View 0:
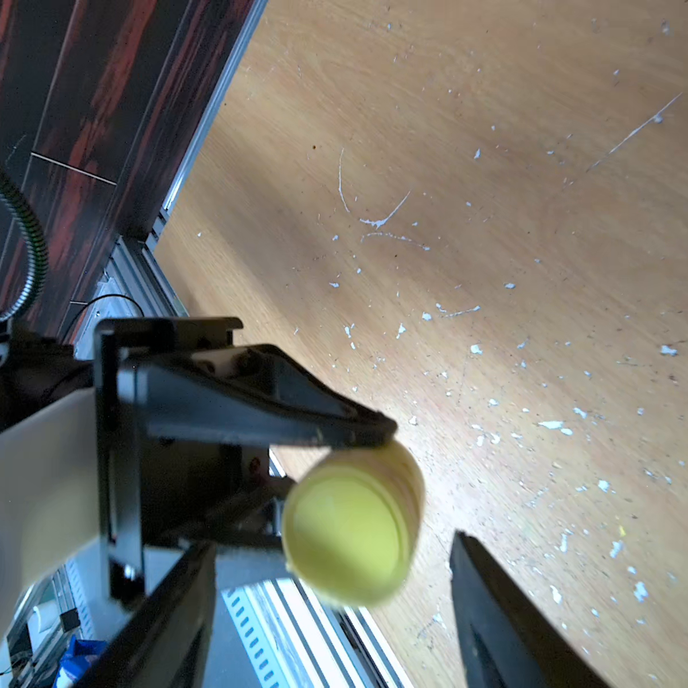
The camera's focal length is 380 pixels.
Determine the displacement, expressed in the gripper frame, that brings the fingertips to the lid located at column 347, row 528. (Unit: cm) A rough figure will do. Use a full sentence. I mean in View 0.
My fingers reach the lid located at column 347, row 528 once I move 1cm right, 1cm up and 0cm forward.

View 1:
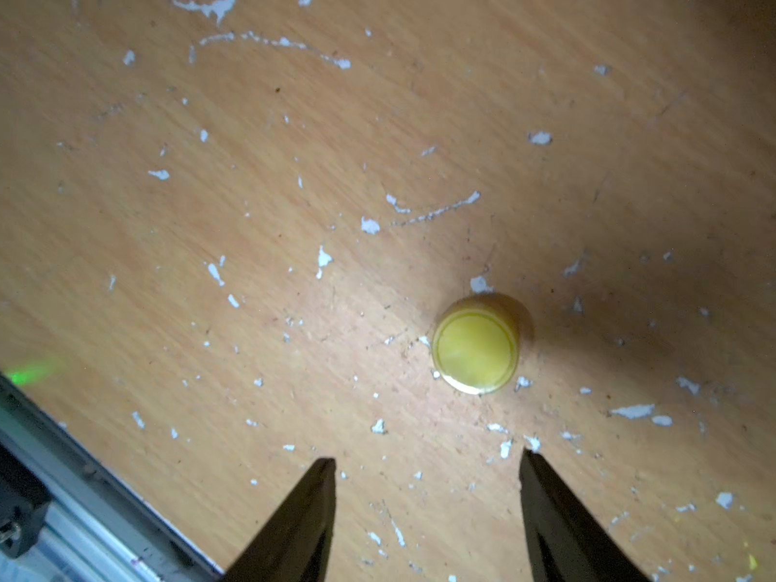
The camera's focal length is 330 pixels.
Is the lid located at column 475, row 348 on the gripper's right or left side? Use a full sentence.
To center on the lid located at column 475, row 348, the arm must translate right.

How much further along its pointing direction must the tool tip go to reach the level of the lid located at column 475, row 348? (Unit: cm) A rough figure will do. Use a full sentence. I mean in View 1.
The lid located at column 475, row 348 lies ahead of the gripper tips, along the gripper axis, by 4cm.

